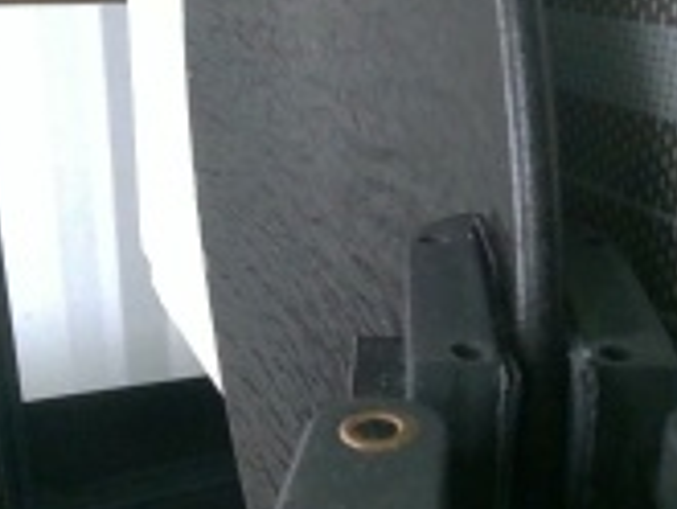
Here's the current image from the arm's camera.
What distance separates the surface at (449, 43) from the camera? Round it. It's 12 cm away.
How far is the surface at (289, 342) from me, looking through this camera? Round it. It's about 22 cm away.
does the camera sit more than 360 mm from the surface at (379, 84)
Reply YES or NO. NO
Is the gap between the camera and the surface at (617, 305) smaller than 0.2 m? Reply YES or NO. YES
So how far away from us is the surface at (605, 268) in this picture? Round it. About 11 cm from the camera.
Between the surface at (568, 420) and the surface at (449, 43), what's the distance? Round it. roughly 6 cm
